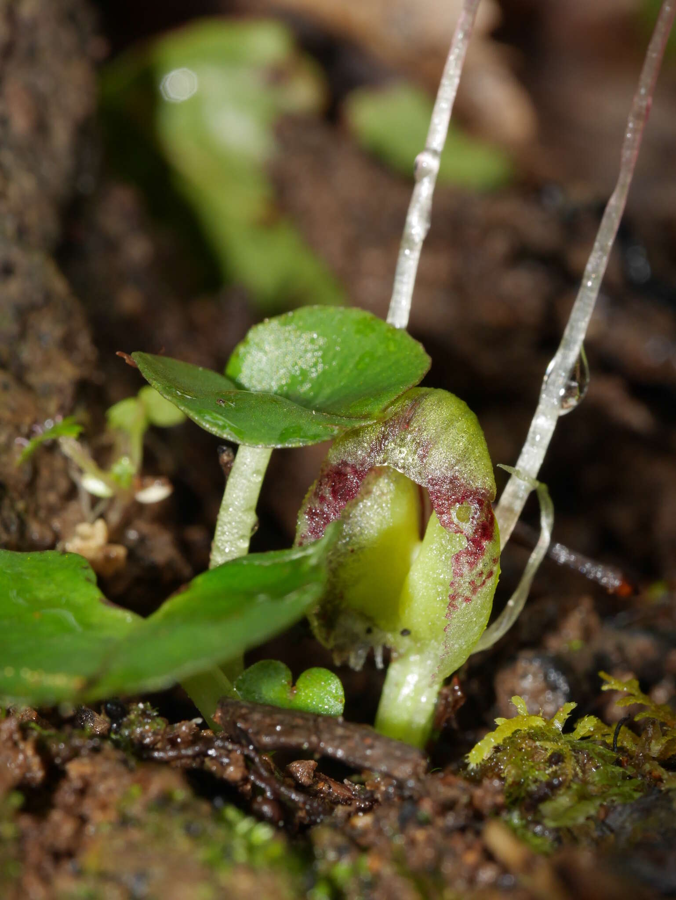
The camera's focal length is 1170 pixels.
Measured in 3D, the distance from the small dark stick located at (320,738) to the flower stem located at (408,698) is 0.008 m.
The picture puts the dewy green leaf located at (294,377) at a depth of 0.052 m.
